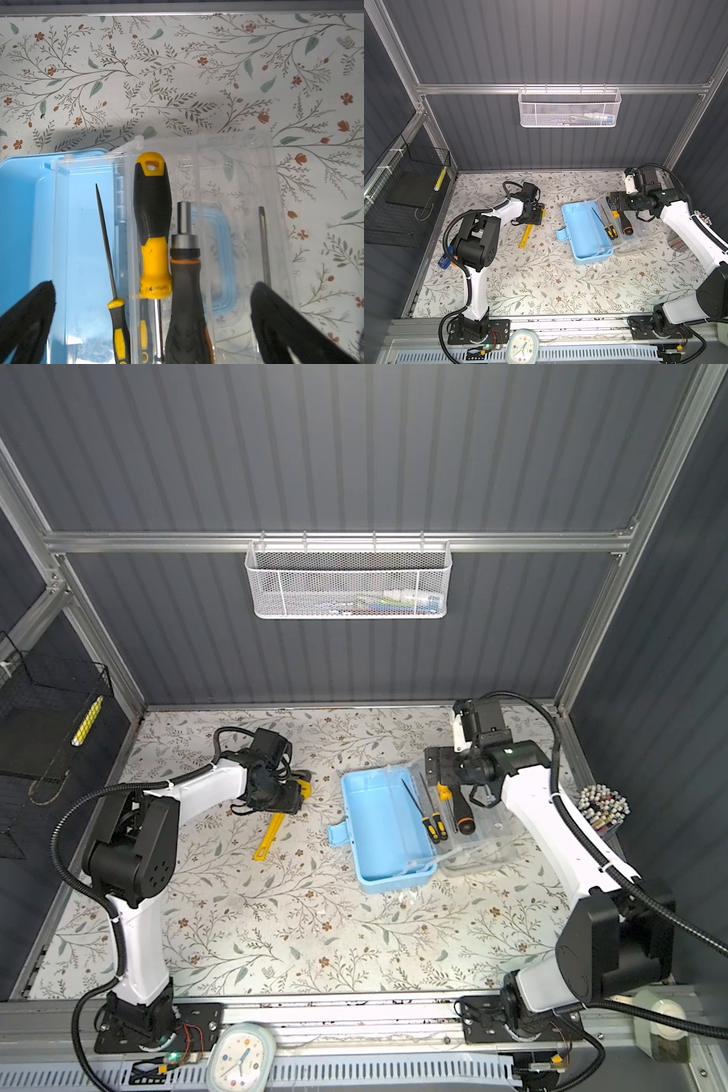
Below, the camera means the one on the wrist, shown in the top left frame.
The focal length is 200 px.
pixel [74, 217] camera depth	28.5 centimetres
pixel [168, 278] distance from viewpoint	15.9 centimetres
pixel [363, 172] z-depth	31.1 centimetres
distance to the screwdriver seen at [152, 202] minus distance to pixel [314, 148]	-15.6 centimetres
